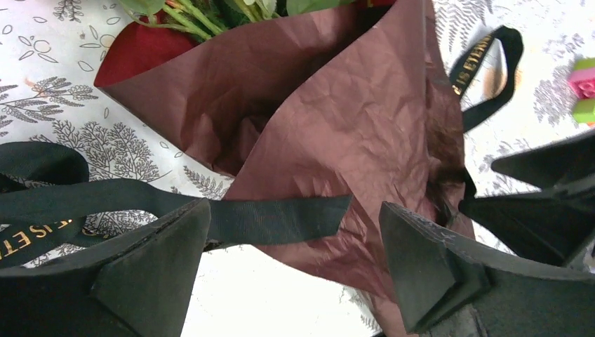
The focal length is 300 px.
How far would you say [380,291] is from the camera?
188 millimetres

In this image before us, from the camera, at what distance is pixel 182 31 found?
212 millimetres

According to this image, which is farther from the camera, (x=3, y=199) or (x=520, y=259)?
(x=3, y=199)

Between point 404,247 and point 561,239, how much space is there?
15.6 centimetres

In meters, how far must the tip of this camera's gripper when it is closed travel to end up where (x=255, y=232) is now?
0.030

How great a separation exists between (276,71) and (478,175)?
30.0cm

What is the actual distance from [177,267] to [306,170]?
0.095m

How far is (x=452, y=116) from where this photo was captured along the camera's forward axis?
0.252m

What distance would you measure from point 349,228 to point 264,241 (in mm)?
69

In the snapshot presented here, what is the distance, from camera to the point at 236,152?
8.02 inches

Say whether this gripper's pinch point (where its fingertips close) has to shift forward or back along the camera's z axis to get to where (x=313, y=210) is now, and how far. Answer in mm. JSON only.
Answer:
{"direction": "forward", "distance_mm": 33}

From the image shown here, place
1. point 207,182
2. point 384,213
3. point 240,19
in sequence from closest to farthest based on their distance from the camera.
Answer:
point 384,213 < point 240,19 < point 207,182

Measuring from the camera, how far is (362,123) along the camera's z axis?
7.39 inches

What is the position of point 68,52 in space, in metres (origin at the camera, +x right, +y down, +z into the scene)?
(-0.149, -0.077, 0.193)

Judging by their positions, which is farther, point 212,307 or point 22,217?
point 212,307

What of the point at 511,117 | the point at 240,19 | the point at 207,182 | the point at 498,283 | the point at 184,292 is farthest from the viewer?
the point at 511,117

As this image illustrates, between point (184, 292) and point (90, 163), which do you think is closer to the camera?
point (184, 292)

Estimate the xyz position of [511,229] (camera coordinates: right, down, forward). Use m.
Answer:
(0.159, 0.043, 0.223)

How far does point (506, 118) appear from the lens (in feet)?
1.233

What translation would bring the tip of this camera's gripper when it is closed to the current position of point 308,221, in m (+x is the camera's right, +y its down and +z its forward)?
(0.008, 0.011, 0.030)

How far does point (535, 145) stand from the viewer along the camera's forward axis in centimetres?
40.4

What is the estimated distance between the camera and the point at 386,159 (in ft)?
0.682

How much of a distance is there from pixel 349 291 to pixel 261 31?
246 mm

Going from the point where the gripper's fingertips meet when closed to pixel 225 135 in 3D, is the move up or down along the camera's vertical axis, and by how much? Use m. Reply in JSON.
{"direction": "up", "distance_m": 0.043}

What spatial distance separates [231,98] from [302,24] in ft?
0.202

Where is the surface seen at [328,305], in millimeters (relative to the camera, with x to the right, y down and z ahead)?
(29, 128, 288)

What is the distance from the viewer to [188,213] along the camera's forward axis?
0.124m
